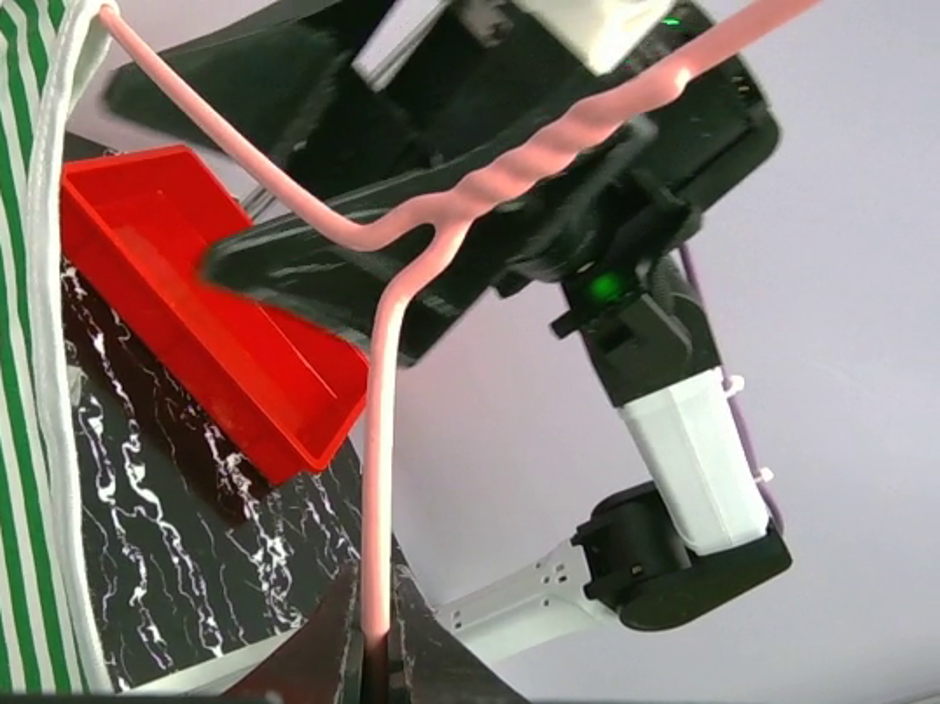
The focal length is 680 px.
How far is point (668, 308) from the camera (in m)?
0.334
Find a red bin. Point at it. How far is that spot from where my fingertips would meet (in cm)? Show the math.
Where the fingertips would meet: pixel (374, 514), depth ≈ 14.9 cm
Red bin: pixel (278, 379), depth ≈ 87.3 cm
Ahead = object depth - fingertip depth = 87.3 - 14.9 = 72.4 cm
Right of the fingertips ≈ -13.2 cm
Down from the fingertips ≈ -7.8 cm
Straight-line distance = √(ahead² + right² + down²) = √(72.4² + (-13.2)² + (-7.8)²) = 74.0 cm
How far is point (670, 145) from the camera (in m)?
0.280
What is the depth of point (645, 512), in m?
0.493
